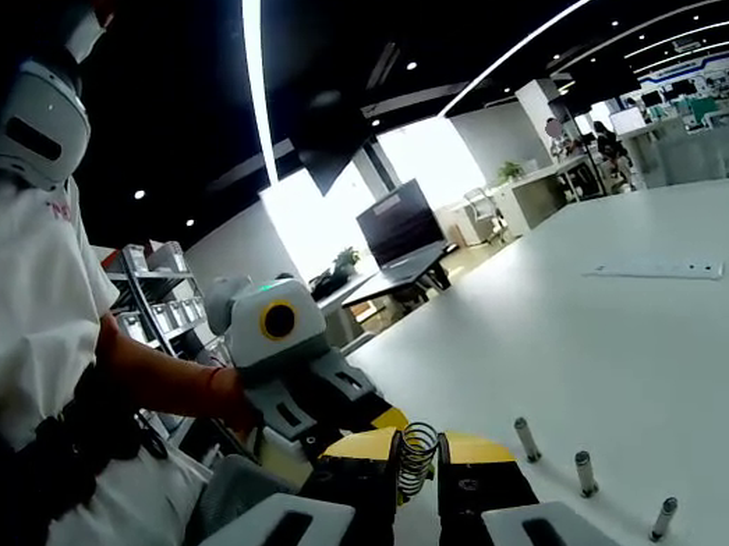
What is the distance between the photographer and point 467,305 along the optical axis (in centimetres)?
67.7

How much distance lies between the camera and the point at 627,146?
3.735 feet

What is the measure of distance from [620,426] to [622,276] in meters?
0.328

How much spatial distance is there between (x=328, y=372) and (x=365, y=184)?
448.8 cm

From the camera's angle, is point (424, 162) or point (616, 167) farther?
point (424, 162)

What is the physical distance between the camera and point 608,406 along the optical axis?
0.659 feet

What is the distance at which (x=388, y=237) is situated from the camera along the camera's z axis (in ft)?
3.582

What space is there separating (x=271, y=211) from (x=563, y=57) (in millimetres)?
6093

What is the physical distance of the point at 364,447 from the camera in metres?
0.087

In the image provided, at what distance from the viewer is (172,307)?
216.6 centimetres

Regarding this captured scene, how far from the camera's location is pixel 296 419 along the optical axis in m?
0.165

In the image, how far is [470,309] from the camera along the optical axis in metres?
0.639

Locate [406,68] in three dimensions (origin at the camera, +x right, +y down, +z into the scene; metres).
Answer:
(0.481, -3.016, 3.573)

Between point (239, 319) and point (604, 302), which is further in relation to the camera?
point (604, 302)

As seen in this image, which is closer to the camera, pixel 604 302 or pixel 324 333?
pixel 324 333

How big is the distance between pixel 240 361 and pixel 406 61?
4.469 metres

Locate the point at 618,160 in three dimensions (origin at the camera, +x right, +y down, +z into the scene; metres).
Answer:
(3.419, -1.678, 2.768)
